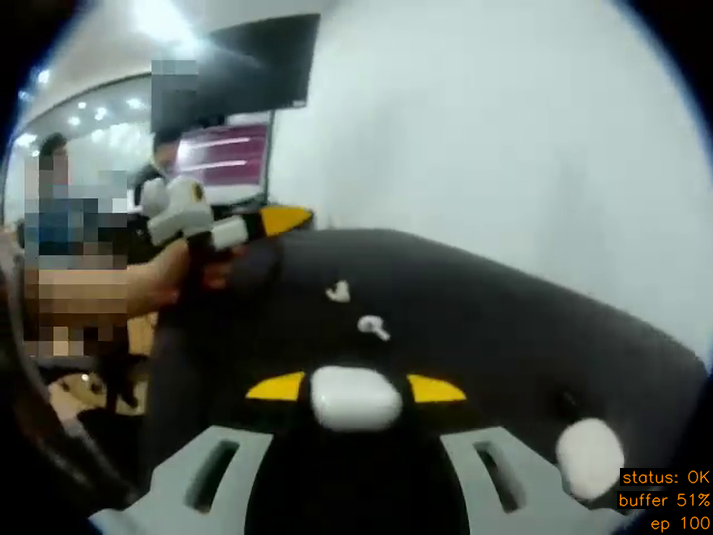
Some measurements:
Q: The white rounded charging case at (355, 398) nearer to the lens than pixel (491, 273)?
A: Yes.
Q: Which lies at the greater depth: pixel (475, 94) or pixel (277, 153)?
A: Pixel (277, 153).
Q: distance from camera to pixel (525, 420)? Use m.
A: 0.108 m.
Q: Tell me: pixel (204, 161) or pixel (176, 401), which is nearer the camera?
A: Pixel (176, 401).
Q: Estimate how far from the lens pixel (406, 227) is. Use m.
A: 0.836 m.
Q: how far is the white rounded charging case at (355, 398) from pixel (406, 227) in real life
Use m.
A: 0.793 m.
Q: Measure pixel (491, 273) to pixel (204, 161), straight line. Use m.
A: 0.899 m.
